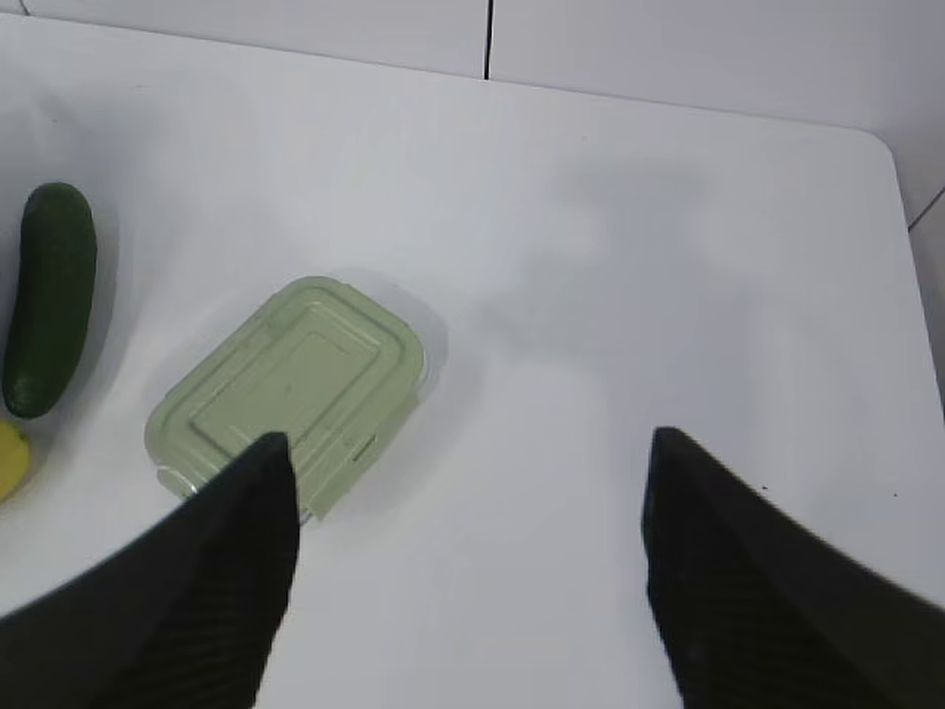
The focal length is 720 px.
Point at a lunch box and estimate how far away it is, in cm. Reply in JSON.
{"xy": [290, 390], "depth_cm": 38.3}
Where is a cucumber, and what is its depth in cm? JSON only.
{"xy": [46, 296], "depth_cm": 43.6}
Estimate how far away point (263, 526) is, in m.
0.102
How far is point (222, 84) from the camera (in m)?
0.586
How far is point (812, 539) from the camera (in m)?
0.086
